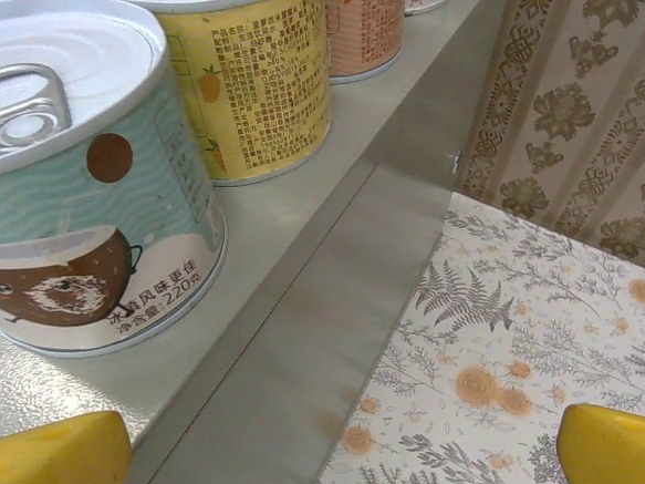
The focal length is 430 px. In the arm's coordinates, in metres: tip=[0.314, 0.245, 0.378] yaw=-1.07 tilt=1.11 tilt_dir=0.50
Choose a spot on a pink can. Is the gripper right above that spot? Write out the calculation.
Pink can: pixel (363, 39)
Where the gripper would land: below the image
Error right in the image ≈ 0.012 m
Error up in the image ≈ 0.157 m
Image right, in the arm's axes = (cos(yaw), sin(yaw)) = (cos(-1.07), sin(-1.07)) = (0.480, -0.877)
Image up, in the arm's axes = (-sin(yaw), cos(yaw)) = (0.877, 0.480)
Move = error right × image right + error up × image up = 0.012 × (0.480, -0.877) + 0.157 × (0.877, 0.480) = (0.143, 0.065) m
Goal = tip + move = (0.314, 0.245) + (0.143, 0.065) = (0.457, 0.310) m
Distance to move = √(0.143² + 0.065²) = 0.157 m
Lined up (within 0.02 m)? 0.157 ≥ 0.02, so no
